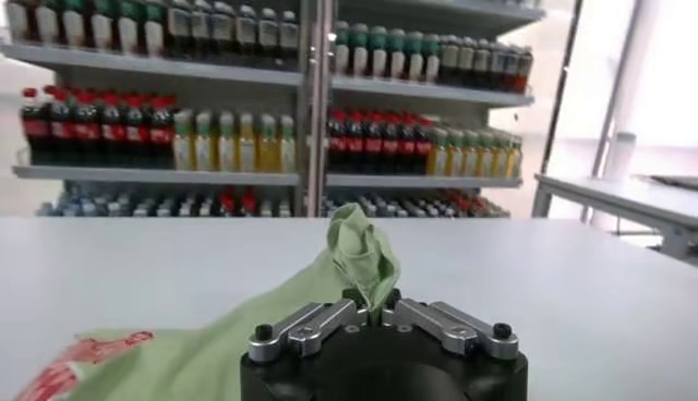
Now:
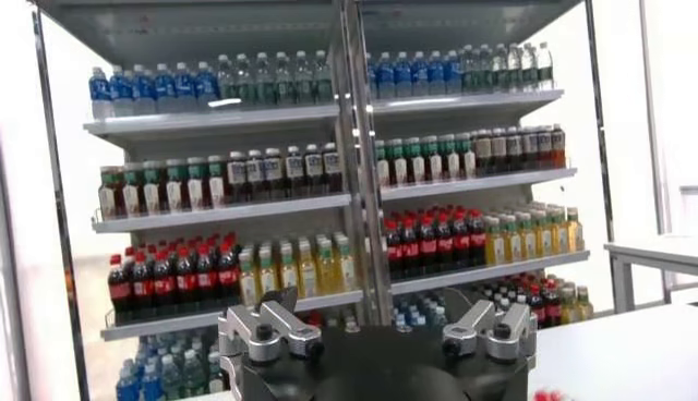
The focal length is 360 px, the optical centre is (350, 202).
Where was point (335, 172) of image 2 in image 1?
[290, 47]
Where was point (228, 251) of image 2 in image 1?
[163, 109]
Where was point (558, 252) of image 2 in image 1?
[495, 175]
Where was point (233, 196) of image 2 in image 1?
[173, 49]
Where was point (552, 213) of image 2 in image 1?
[499, 137]
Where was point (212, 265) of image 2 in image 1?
[143, 120]
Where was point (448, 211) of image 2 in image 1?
[400, 115]
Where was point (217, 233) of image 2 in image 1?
[156, 93]
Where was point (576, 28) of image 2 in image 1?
out of view
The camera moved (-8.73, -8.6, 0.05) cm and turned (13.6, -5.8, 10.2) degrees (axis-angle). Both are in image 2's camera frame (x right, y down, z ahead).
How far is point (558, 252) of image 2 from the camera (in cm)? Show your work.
In image 1: (495, 175)
Lens distortion: small
With the camera's turn undone = (495, 175) rotated by (-13.6, 5.8, -10.2) degrees = (540, 231)
Shift in y = 231 - 252 = -21 px
Pixels from centre = 231 - 202 = 29 px
Depth = (focal length * move down - pixels from centre * move ahead) / shift = (360 * (-8.6) - 29 * 0.05) / (-21) = (-3096 - 1.45) / (-21) = -3097.45 / (-21) = 147.5 cm
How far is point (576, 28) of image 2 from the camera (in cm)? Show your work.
In image 1: out of view, so can't triangulate
Depth by eye: about 213.6 cm
